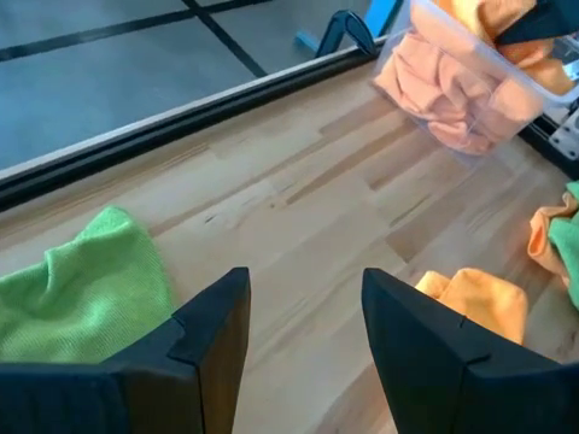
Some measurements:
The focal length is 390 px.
In the actual world, the point at (136,91) is how far from the point at (177,92) (inches)?
Answer:
6.7 in
Find the distance between the point at (218,240) and the camera. Give it in inches.
Answer:
15.7 in
Estimate depth: the point at (177,92). Give it in inches.
Answer:
66.9 in
Estimate how far from the lens the point at (390,146) is. Give it in inches.
Answer:
21.8 in
